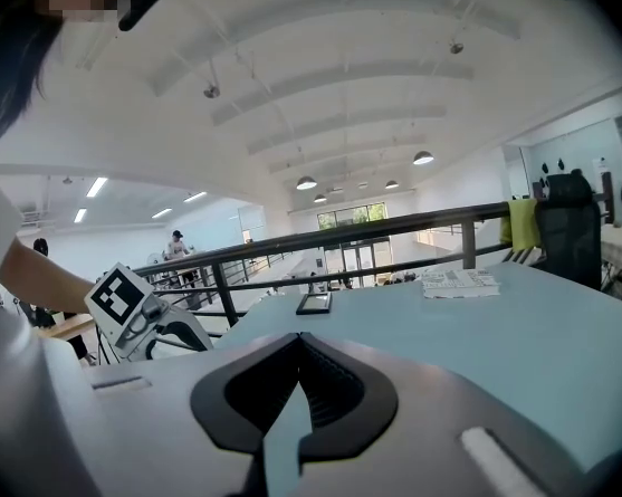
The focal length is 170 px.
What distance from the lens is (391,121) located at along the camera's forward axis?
3.392 metres

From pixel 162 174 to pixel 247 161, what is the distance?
2.491 metres

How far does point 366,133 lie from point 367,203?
8.721 feet

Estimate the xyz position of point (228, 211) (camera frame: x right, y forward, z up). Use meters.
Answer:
(-2.669, 5.054, 1.204)

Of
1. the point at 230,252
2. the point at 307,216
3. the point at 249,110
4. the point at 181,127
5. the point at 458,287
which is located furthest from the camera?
the point at 307,216

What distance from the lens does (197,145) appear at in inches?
103.65

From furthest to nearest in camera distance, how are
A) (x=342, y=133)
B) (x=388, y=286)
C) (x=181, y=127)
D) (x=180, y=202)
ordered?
(x=180, y=202) → (x=342, y=133) → (x=181, y=127) → (x=388, y=286)

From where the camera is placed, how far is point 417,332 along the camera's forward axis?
335 mm

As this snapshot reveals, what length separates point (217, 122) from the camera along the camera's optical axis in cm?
266.5

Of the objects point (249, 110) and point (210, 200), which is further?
point (210, 200)

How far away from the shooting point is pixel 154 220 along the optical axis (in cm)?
443.6

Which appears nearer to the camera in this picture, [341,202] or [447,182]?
[447,182]

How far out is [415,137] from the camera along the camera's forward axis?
3.980 metres

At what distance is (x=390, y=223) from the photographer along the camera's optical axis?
2.296 ft

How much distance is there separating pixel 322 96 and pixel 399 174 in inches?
158.99

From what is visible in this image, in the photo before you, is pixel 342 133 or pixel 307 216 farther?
pixel 307 216

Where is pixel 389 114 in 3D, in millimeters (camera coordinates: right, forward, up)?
(1885, 3212, 3171)

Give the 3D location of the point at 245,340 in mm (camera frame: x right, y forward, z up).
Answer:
(-187, 429, -264)

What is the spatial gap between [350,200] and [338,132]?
2688 millimetres

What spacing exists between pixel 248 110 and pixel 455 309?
3929 mm

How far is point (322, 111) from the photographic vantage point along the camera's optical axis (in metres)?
3.101

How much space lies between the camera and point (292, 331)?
0.448 meters

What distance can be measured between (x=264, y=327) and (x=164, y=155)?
333.0cm
